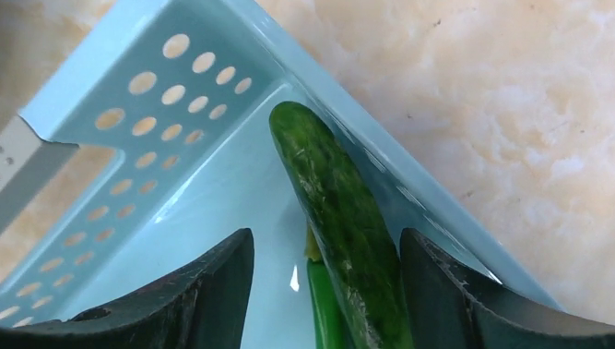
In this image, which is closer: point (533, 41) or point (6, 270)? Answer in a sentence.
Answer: The closer one is point (533, 41).
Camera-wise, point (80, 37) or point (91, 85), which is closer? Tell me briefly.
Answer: Point (91, 85), it seems.
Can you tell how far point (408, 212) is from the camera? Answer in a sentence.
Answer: The depth is 6.7in.
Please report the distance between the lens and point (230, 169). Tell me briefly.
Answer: 7.4in from the camera.
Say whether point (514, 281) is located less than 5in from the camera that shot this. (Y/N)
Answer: Y
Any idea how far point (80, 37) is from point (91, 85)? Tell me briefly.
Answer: Roughly 4.8in.
